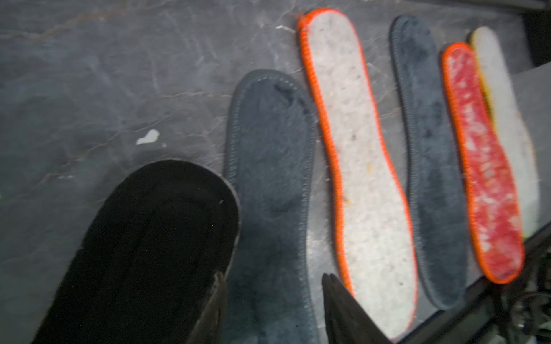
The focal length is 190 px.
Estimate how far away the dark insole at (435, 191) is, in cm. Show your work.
Actual size ~ 26.4 cm
Edges: (410, 16), (452, 306)
Apparent size = sqrt((452 - 410)**2 + (306 - 16)**2) = 293 px
Depth = focal length * actual size / apparent size = 190 * 26.4 / 293 = 17.1 cm
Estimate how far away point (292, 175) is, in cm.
13.1
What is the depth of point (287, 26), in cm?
14.1
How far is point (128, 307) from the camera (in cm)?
9.4
